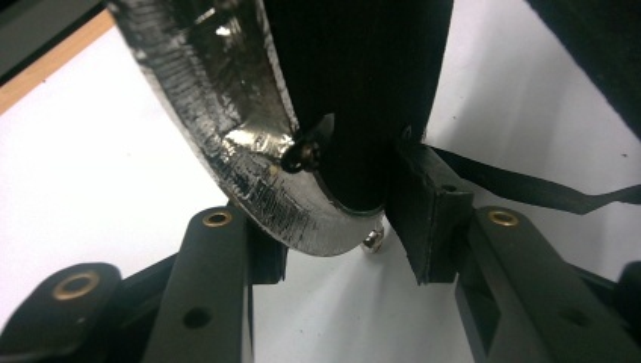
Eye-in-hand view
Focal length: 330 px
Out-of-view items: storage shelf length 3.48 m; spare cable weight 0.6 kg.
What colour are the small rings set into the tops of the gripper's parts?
Gold or brass
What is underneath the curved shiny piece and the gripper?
A white surface
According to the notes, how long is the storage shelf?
The storage shelf is 3.48 m long.
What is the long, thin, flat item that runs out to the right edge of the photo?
It looks like a black strap or ribbon.
Is pixel column 608, row 167 farther from the camera than pixel column 584, row 100, or is it the other way around? Tell me briefly.
Pixel column 584, row 100 is farther.
distance camera the black bar at column 356, row 114
(Unit: centimeters) Tell me briefly.
Roughly 8.3 cm.
